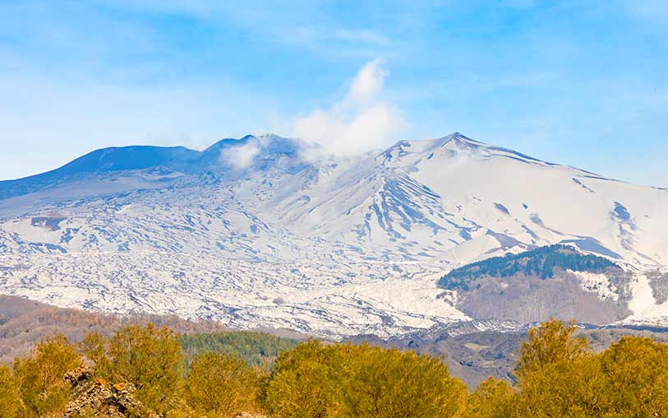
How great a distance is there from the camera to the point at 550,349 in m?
52.9

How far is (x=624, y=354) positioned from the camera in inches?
1704

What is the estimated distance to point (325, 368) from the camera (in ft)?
148

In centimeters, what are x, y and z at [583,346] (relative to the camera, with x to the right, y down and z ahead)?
(1983, 1097, 5501)

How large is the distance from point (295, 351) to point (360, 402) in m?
24.6

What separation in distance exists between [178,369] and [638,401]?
3006 centimetres

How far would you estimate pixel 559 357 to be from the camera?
5082 centimetres

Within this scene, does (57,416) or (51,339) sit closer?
(57,416)

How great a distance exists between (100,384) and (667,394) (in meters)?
29.9

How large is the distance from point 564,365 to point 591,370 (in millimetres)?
4270

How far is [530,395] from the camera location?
35.5m

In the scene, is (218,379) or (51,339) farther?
(51,339)

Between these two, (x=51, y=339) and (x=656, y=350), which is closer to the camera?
(x=656, y=350)

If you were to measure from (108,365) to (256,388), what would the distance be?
539 inches

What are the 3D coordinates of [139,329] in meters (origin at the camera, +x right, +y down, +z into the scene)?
(-12.92, 8.20, 48.61)

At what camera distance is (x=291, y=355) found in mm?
58396

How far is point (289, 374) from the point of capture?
149 ft

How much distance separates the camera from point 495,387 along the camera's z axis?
44.1 meters

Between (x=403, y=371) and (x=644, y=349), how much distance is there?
19231mm

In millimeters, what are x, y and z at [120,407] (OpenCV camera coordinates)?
(-11564, 10896, 39187)

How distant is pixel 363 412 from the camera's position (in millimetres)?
33437
